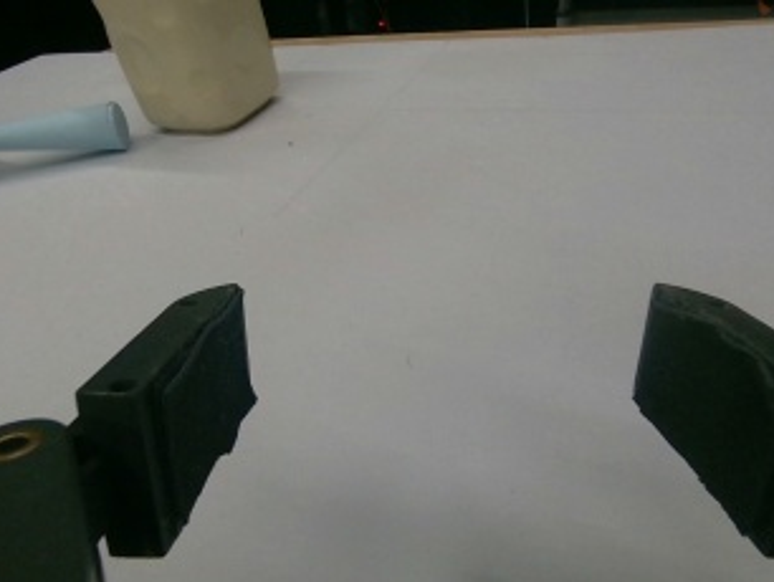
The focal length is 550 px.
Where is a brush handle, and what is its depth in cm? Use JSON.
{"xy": [89, 127], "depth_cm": 35.2}
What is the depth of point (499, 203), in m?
0.252
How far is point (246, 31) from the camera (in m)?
0.354
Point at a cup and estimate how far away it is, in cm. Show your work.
Position in the image: (193, 49)
Endpoints: (122, 65), (274, 65)
Apparent size = 274 - 122 = 152 px
Real size: about 9.6 cm
Distance from the camera = focal length * real size / apparent size = 550 * 9.6 / 152 = 34.7 cm
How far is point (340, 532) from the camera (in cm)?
14.2
